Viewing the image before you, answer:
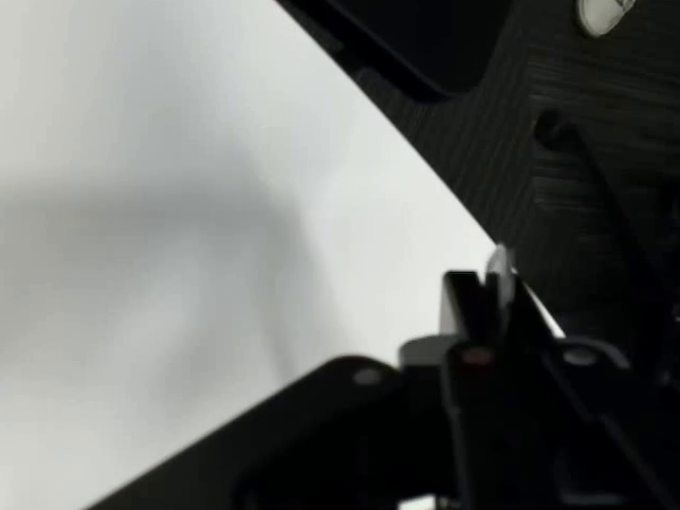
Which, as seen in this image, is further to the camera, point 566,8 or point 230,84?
point 566,8

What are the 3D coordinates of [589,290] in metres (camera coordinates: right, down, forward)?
(0.429, 0.060, 1.336)

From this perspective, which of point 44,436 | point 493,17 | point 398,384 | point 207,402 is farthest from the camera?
point 493,17

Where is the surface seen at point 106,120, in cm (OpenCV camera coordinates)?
(-6.2, -3.6, 20.7)

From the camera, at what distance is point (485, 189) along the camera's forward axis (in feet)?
4.023

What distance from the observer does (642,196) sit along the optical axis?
143.5cm

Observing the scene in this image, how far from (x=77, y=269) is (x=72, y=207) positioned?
0.016 m

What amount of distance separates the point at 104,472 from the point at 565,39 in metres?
1.308

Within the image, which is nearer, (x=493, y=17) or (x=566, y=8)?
(x=493, y=17)

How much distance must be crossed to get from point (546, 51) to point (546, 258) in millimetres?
357

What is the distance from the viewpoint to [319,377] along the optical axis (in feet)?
0.400

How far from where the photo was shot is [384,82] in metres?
0.274

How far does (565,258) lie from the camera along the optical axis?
4.292 feet

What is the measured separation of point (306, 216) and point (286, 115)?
0.103ft

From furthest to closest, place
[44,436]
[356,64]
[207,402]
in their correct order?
[356,64] → [207,402] → [44,436]

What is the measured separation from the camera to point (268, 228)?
232 millimetres

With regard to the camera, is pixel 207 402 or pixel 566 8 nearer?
pixel 207 402

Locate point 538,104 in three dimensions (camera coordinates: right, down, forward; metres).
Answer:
(0.334, -0.254, 1.301)

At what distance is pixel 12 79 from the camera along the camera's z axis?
7.65 inches

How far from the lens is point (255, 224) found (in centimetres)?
23.0

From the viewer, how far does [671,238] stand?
143.3 cm
